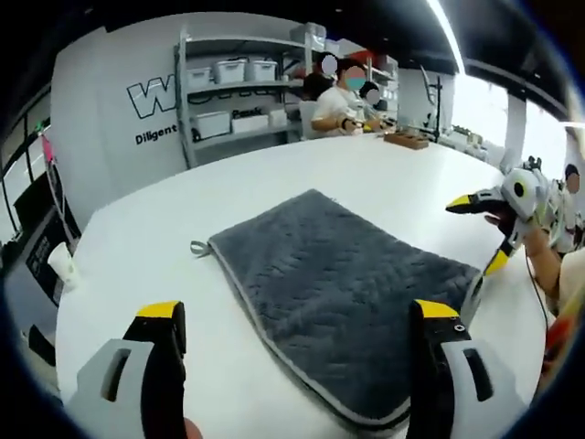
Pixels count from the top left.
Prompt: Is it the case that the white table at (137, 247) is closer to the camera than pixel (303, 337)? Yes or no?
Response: no

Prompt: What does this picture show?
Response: A grey cloth lies on a white table between yellow-tipped grippers, with people and storage shelves in the background.

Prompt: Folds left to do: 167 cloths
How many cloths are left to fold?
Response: 167 cloths

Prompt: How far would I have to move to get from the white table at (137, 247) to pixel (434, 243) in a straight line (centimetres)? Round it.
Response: About 59 cm, straight-line.

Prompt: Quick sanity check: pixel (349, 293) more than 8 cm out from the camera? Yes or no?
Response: yes

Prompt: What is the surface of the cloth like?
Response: It looks soft and plush, with a textured pattern.

